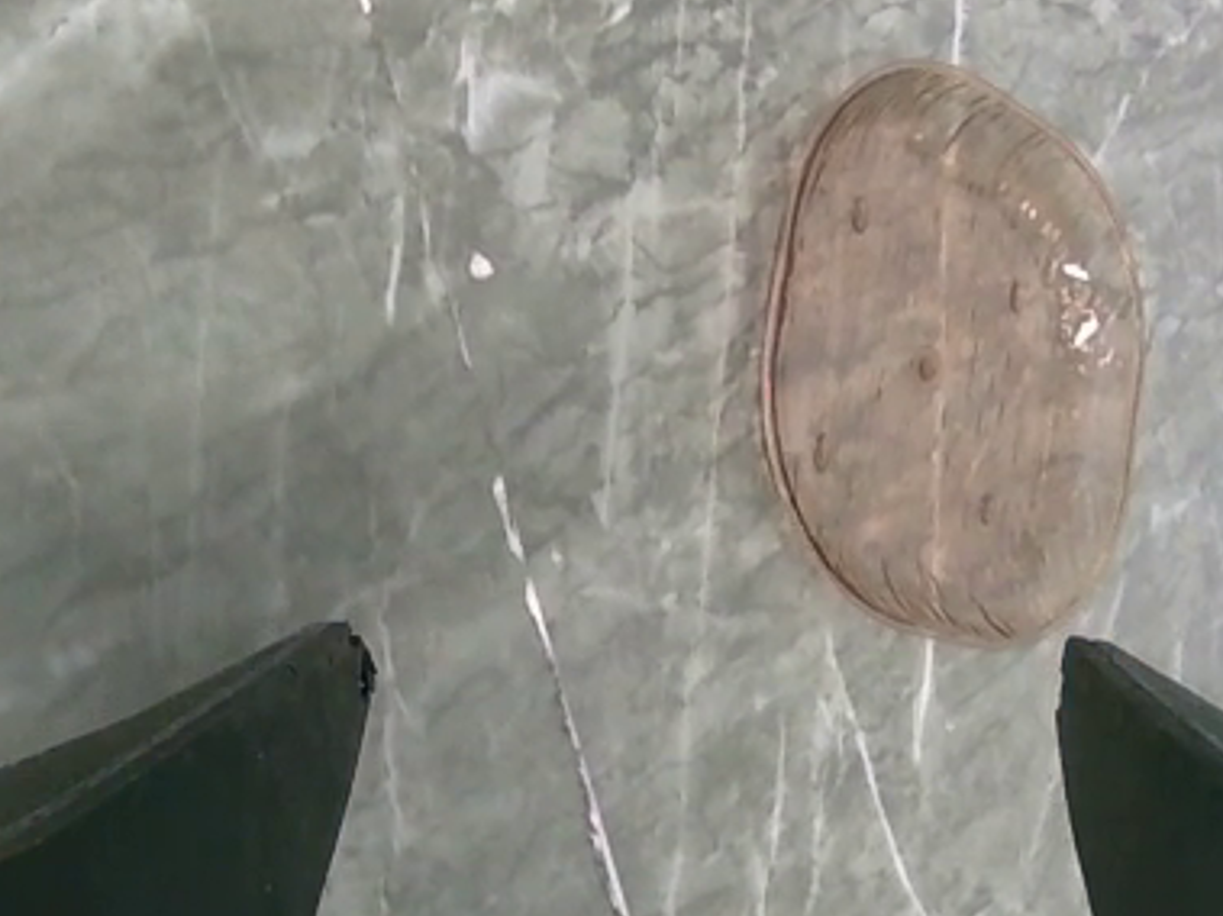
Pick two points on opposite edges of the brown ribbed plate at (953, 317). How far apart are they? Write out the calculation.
Real size ≈ 15.6 cm
Edge pixels: (919, 631), (985, 86)
Size in pixels = √((985 - 919)² + (631 - 86)²) = 549 px
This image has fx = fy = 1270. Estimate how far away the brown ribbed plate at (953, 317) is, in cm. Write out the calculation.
Distance from the camera = focal length × real size / size in pixels = 1270 × 15.6 / 549 = 36.1 cm
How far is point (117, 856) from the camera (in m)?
0.094
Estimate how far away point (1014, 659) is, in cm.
36.9
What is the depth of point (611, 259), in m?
0.277
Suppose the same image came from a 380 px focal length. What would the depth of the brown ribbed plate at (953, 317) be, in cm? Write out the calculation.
Distance from the camera = focal length × real size / size in pixels = 380 × 15.6 / 549 = 10.8 cm
